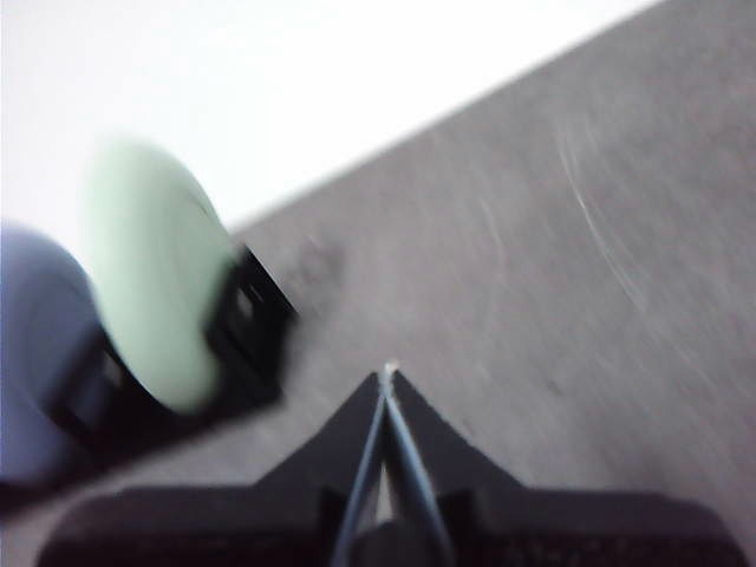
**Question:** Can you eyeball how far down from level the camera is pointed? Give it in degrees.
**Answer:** 29

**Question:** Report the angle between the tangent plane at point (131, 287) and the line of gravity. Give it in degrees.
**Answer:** 3

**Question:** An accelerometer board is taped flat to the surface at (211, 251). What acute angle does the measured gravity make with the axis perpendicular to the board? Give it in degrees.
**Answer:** 75

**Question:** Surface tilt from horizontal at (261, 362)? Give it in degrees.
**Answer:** 90

